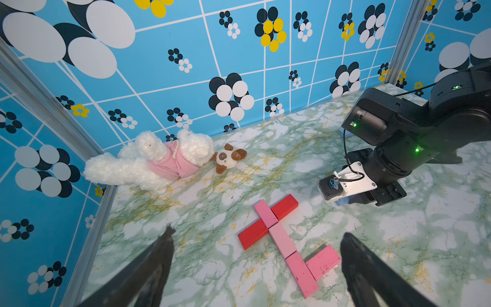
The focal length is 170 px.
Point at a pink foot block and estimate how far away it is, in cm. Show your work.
Pixel: (326, 259)
Endpoints: (310, 272), (335, 252)
Size in pixels = √((335 − 310)² + (272 − 252)²) = 32 px
Actual size ≈ 5.9 cm
Distance from the camera = focal length × actual size / size in pixels = 170 × 5.9 / 32 = 31.3 cm
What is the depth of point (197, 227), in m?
0.405
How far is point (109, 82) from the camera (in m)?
0.467
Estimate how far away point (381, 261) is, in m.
0.074
